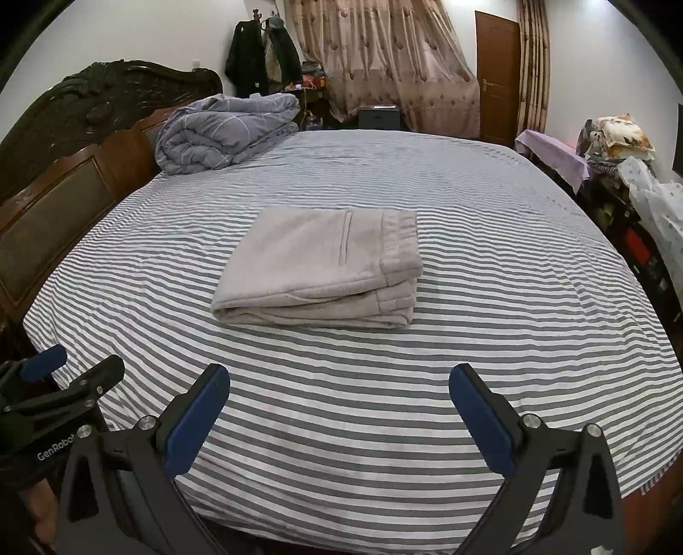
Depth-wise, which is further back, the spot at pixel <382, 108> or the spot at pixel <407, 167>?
the spot at pixel <382, 108>
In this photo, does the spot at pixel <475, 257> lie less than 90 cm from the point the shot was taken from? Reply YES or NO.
YES
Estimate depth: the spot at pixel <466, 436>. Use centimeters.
around 22.5 cm
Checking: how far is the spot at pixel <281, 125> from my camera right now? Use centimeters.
around 122.8 cm
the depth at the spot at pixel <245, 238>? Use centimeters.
around 42.8 cm
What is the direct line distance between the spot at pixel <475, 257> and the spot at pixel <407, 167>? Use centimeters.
around 49.2 cm
